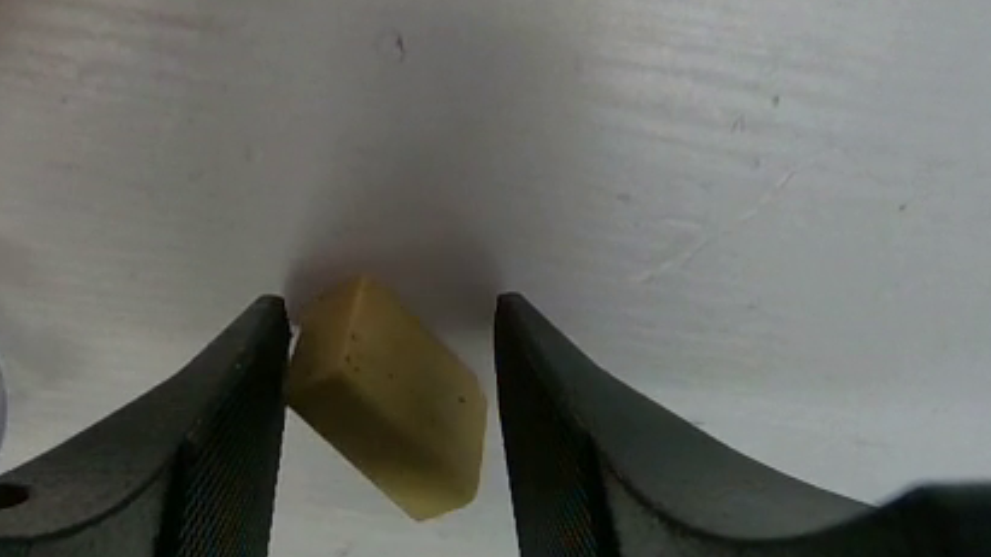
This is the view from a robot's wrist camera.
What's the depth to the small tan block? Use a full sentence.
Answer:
The small tan block has a depth from the camera of 135 mm.
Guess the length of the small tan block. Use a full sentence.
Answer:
In the real world, the longest dimension of the small tan block is about 37 mm.
